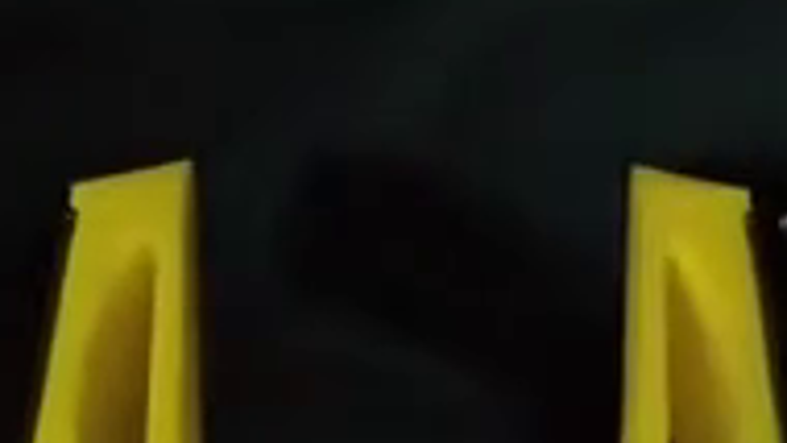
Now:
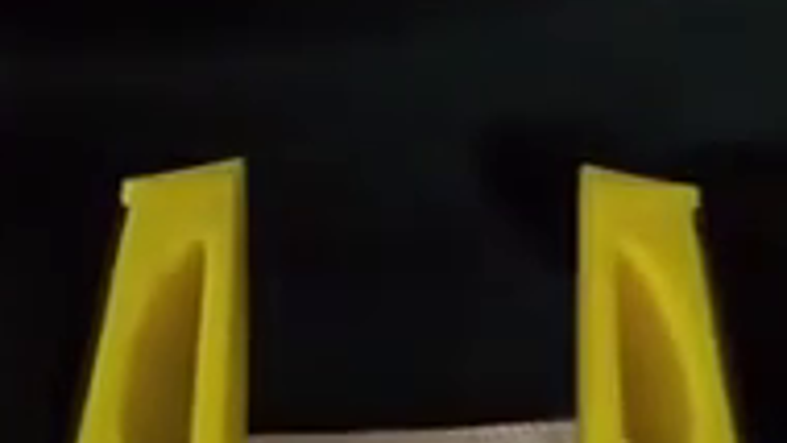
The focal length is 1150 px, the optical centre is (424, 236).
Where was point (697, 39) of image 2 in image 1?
out of view
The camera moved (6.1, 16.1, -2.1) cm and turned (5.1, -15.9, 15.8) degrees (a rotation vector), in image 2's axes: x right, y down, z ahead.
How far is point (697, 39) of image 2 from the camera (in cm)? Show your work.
Same point in image 1: out of view, so can't triangulate
Estimated depth ~ 25.8 cm
